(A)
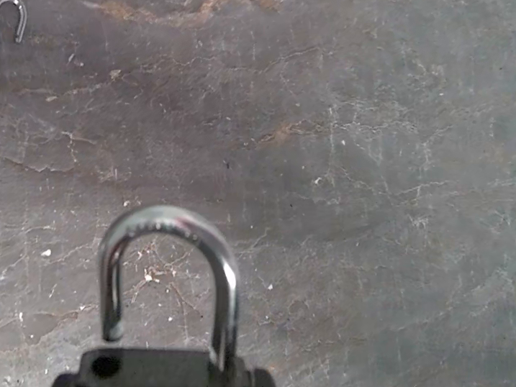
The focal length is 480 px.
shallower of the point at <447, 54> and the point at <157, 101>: The point at <157, 101>.
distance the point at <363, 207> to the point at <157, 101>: 23.3 cm.
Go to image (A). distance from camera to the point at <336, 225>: 44.7 cm.
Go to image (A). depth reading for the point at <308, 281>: 42.3 cm.
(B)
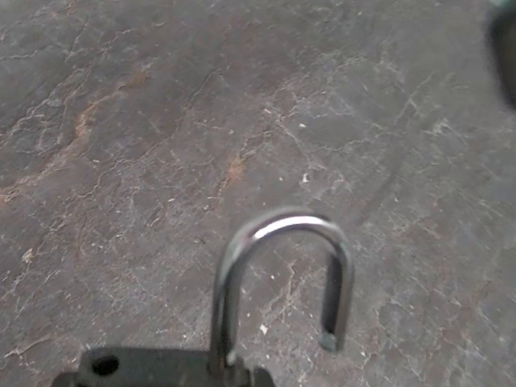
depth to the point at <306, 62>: 43.9 cm.
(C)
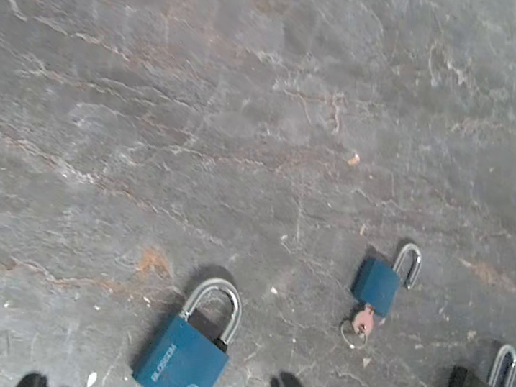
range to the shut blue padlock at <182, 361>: 24.2 cm.
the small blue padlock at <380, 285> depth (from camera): 31.5 cm.
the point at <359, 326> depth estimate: 31.4 cm.
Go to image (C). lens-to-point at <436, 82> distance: 35.2 cm.
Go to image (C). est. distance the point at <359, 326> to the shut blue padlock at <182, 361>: 11.8 cm.
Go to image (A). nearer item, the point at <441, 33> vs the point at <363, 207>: The point at <363, 207>.
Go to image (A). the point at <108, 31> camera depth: 29.0 cm.
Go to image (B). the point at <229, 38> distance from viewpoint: 41.8 cm.
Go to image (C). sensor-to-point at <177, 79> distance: 24.9 cm.
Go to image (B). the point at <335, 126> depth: 41.3 cm.
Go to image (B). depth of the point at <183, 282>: 29.8 cm.
